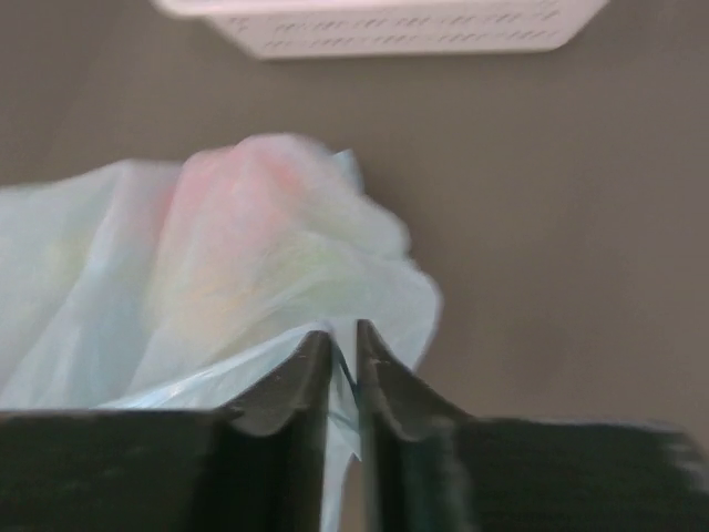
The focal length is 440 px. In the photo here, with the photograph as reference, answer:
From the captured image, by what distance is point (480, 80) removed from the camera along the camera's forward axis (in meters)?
0.358

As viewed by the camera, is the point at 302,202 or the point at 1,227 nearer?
the point at 302,202

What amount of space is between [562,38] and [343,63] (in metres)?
0.178

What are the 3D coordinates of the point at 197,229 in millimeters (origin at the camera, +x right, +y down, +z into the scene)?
(-112, -28, 310)

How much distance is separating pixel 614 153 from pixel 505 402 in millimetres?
203

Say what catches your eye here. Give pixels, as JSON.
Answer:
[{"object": "film", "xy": [238, 188]}, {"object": "bag", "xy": [346, 371]}]

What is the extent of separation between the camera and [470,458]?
32mm

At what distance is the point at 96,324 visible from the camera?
0.334 m

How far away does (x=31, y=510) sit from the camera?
29mm

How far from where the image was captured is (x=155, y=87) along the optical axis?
425 millimetres

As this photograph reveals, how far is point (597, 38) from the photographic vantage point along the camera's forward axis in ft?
1.136

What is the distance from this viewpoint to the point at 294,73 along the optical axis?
0.394 meters

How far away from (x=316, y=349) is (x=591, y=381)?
0.851 ft

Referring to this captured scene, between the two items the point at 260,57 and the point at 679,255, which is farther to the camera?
the point at 260,57

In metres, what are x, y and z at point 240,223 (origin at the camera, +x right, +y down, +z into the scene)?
(-0.077, -0.032, 0.296)

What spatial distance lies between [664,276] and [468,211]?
5.63 inches

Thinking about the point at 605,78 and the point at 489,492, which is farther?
the point at 605,78

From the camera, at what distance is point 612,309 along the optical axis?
0.303m
